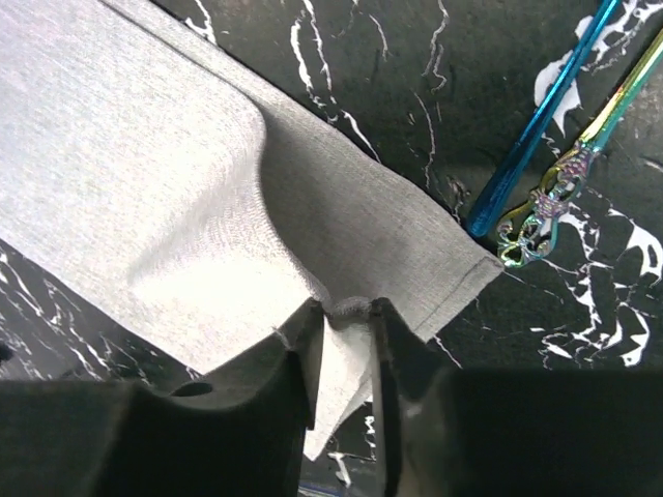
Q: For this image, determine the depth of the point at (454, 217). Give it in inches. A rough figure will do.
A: ~8 inches
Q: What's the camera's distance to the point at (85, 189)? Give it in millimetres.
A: ~316 millimetres
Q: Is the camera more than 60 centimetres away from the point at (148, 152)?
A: nope
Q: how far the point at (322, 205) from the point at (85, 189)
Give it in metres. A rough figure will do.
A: ~0.18 metres
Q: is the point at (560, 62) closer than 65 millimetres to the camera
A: nope
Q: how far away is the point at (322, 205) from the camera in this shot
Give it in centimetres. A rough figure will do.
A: ~23 centimetres
